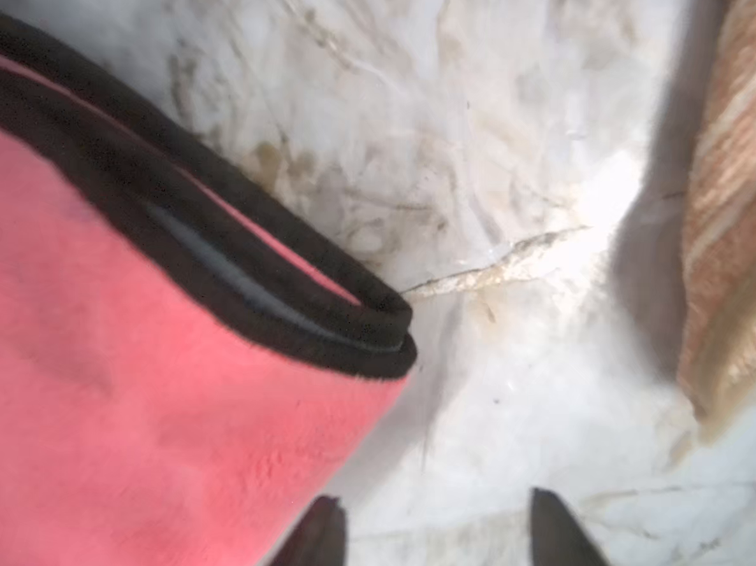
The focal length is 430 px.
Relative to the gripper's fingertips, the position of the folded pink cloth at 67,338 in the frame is higher.
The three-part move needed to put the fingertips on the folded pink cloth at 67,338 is 9 centimetres to the left, 3 centimetres up and 2 centimetres forward.
